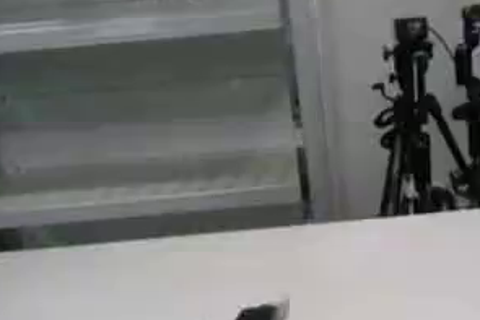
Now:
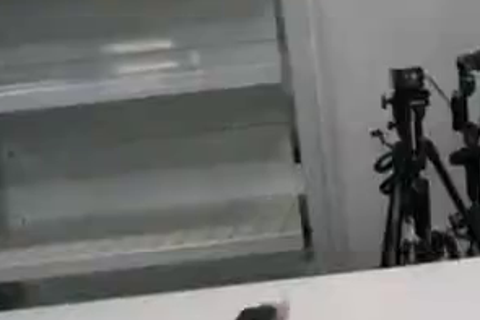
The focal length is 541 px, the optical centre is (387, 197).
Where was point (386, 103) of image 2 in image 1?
[388, 54]
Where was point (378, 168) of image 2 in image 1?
[378, 123]
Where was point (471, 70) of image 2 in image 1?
[476, 22]
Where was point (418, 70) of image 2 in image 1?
[423, 20]
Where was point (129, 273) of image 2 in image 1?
[125, 223]
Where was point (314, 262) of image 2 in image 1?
[312, 213]
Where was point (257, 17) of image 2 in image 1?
out of view
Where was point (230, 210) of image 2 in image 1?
[227, 161]
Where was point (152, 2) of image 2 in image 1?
out of view
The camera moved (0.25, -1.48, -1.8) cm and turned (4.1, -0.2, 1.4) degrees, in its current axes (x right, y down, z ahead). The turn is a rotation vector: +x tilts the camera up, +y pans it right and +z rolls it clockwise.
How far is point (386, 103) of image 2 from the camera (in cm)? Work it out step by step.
Same point in image 1: (388, 54)
Lens distortion: small
With the camera's turn undone = (388, 54) rotated by (-4.1, 0.2, -1.4) degrees = (387, 95)
Disparity in y = 95 - 103 = -8 px, too small to triangulate
Depth by eye ≈ 130.1 cm
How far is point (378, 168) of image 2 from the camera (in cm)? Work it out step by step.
Same point in image 1: (378, 123)
Lens distortion: small
With the camera's turn undone = (378, 123) rotated by (-4.1, 0.2, -1.4) degrees = (379, 162)
Disparity in y = 162 - 168 = -6 px, too small to triangulate
Depth by eye ≈ 144.8 cm
